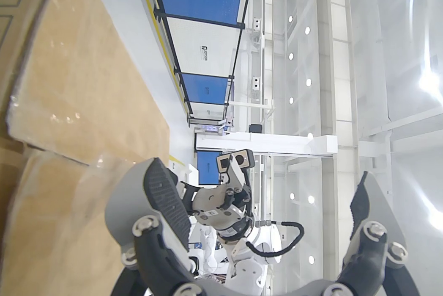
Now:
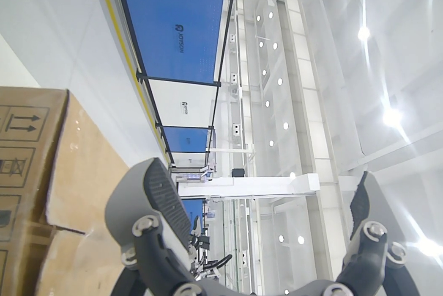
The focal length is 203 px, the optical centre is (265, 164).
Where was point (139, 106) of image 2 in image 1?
[156, 48]
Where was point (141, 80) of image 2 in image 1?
[159, 18]
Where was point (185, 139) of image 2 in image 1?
[204, 89]
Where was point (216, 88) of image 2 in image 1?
[239, 31]
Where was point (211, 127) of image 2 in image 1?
[231, 77]
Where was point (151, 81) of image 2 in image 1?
[169, 20]
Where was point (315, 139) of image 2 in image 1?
[340, 99]
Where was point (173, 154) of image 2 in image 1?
[192, 104]
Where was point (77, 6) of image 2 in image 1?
out of view
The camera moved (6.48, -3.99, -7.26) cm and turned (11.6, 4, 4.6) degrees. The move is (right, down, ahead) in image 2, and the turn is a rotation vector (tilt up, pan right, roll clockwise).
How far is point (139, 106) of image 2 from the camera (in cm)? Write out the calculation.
In image 1: (156, 48)
Lens distortion: too large to triangulate
Depth: about 285.5 cm
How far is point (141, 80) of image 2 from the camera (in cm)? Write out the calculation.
In image 1: (159, 18)
Lens distortion: too large to triangulate
Depth: about 279.3 cm
